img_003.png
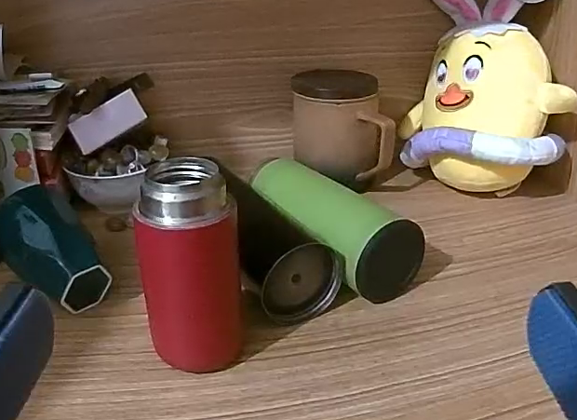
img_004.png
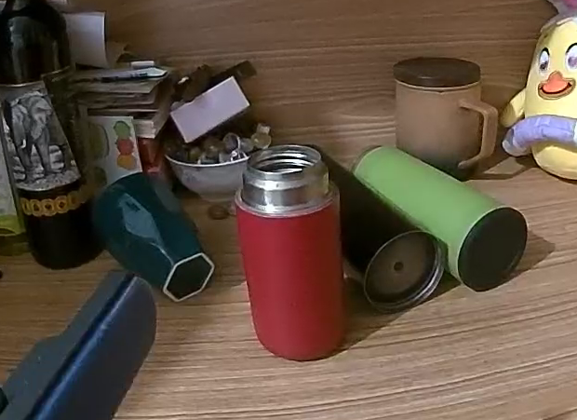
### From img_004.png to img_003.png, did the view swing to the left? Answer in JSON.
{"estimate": "no"}

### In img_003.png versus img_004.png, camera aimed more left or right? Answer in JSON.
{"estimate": "right"}

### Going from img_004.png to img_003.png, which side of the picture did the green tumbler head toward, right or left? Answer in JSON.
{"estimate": "left"}

